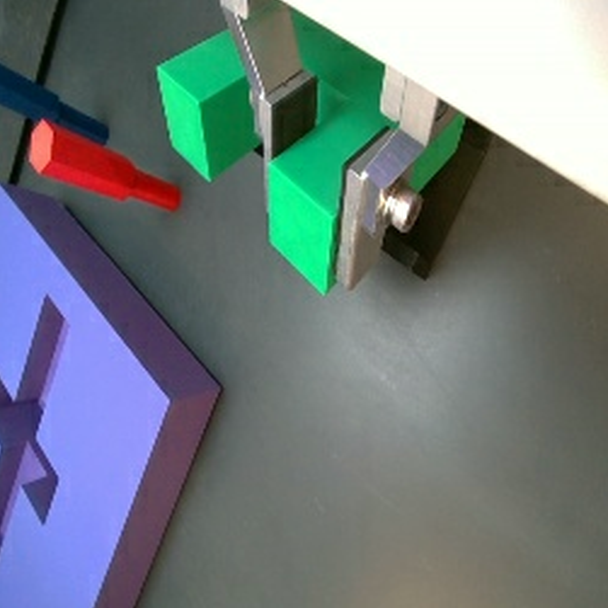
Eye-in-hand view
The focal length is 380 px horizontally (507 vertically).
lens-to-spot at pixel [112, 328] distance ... 0.245 meters
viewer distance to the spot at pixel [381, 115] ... 0.163 meters
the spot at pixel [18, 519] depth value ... 0.284 meters
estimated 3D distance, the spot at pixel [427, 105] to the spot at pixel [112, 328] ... 0.220 meters
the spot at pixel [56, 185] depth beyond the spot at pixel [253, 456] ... 0.099 meters
